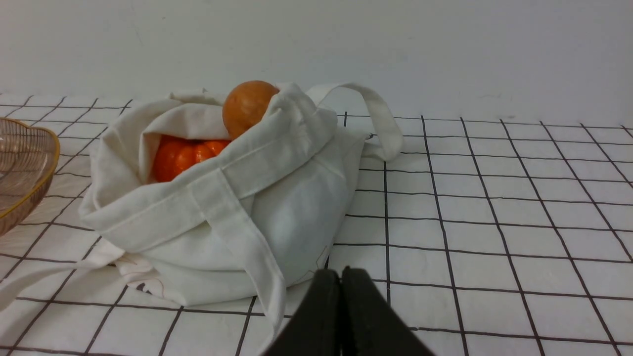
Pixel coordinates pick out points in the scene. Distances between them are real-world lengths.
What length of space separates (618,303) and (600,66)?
11.97 inches

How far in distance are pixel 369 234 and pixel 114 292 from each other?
199mm

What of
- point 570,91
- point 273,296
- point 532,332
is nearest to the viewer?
point 532,332

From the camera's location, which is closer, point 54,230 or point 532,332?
point 532,332

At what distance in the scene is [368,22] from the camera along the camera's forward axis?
50.4 centimetres

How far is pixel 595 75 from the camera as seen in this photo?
516 millimetres

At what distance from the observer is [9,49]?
57.0 cm

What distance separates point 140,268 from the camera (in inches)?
12.97

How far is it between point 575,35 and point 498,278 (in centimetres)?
48.2

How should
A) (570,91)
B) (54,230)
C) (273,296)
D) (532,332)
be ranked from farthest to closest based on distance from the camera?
(570,91)
(54,230)
(273,296)
(532,332)

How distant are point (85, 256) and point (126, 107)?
0.288 metres

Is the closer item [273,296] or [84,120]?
[273,296]

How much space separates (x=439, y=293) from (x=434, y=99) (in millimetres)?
299

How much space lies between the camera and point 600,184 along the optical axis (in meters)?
0.451

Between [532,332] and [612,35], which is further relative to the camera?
[612,35]

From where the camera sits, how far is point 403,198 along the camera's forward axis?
0.416m

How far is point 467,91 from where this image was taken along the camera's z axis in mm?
546

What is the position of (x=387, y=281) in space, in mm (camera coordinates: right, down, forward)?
(53, 72, 332)

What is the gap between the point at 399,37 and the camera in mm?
512

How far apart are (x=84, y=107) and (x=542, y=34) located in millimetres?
558

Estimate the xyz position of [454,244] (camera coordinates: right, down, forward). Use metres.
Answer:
(0.113, 0.050, 0.367)

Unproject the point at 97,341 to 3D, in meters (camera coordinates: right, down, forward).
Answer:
(-0.139, 0.101, 0.287)

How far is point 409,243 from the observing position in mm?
365
